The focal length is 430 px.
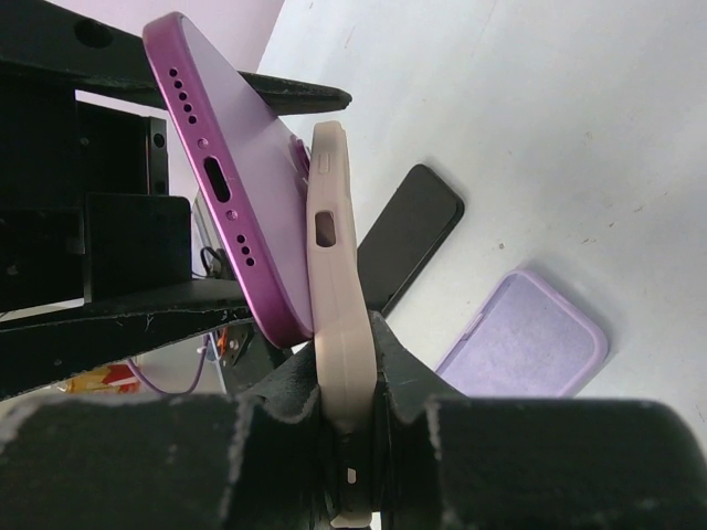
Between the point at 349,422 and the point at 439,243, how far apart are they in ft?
0.88

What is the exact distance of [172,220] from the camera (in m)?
0.19

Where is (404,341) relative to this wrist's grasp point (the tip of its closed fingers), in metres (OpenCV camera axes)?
(0.039, 0.044, 0.207)

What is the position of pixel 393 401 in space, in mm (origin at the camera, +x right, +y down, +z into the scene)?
(6, 22, 71)

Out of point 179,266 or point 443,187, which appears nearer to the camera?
point 179,266

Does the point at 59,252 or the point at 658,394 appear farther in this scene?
the point at 658,394

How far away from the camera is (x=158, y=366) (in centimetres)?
90.0

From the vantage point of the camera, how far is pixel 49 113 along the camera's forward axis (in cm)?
13.7

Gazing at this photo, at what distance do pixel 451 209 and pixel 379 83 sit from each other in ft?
0.61

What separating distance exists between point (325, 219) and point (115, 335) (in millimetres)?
83

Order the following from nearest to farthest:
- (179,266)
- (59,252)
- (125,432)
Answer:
(125,432)
(59,252)
(179,266)

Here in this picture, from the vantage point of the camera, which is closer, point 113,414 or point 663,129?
point 113,414

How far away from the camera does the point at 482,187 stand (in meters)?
0.32

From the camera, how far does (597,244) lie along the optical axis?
0.25 m

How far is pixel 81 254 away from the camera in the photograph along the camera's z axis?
15.9 cm

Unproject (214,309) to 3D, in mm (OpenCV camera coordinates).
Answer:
(-49, 14, 149)

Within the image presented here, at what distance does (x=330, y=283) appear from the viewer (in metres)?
0.09

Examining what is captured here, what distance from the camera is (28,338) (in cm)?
12.4

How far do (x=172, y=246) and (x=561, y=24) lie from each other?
0.28m

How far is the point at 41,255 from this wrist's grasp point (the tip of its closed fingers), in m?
0.11

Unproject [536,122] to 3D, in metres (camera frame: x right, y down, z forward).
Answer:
(0.120, -0.098, 0.290)

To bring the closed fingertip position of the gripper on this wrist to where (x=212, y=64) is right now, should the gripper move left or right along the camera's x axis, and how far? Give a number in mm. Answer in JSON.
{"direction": "left", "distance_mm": 30}

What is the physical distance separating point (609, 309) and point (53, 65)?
0.27 metres

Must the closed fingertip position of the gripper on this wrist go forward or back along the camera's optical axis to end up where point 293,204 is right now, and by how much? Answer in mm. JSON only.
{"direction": "back", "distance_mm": 43}

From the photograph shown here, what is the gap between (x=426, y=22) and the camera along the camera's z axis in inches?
15.47

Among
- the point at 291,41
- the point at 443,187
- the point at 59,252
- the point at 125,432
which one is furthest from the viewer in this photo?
the point at 291,41

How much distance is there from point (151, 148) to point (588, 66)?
257mm
